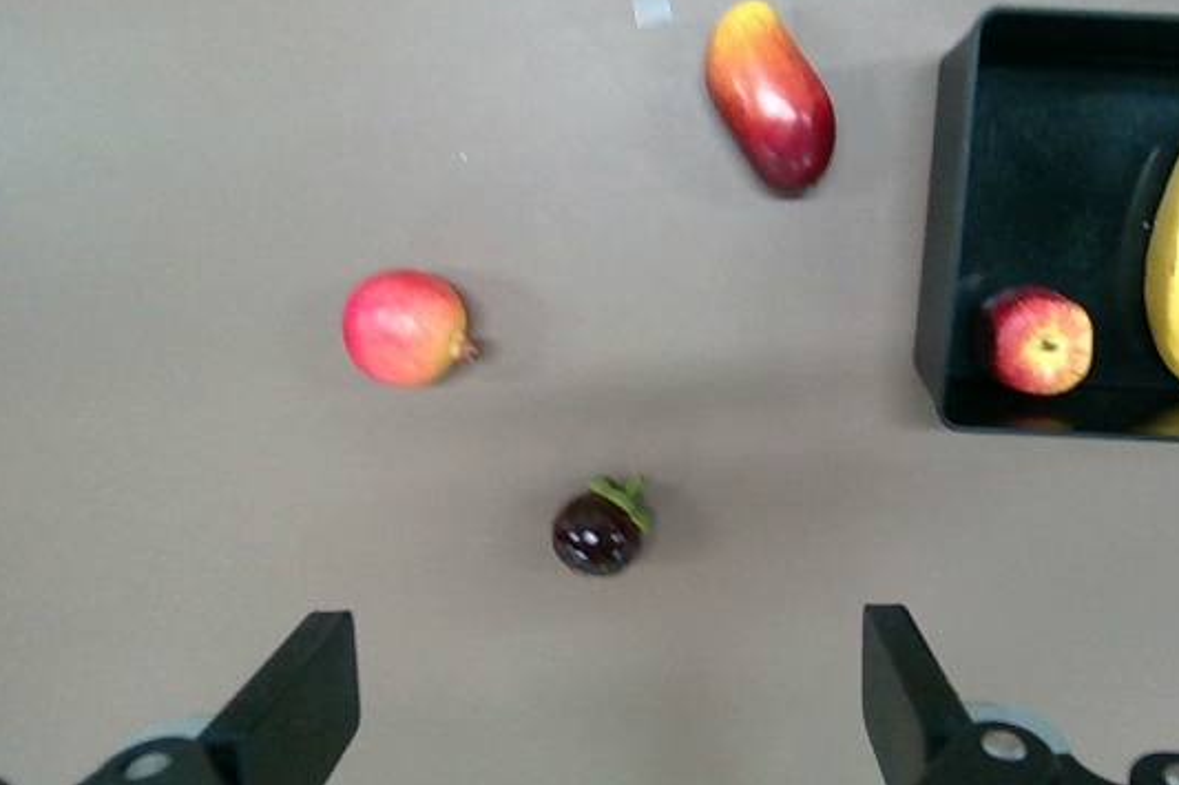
Operator: For the apple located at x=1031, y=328 to be kept by the crop, which half of the frame should be trimmed off, left or right?
1. right 2. left
Robot: 2.
Operator: Which of the apple or the mango-like fruit located at x=766, y=89 could be slid right, as the camera sees it, without getting any closer to the other?
1. the mango-like fruit 2. the apple
Robot: 2.
Operator: Suppose the image is a map with north at the bottom. Is the apple north of the mango-like fruit located at x=766, y=89?
1. yes 2. no
Robot: 1.
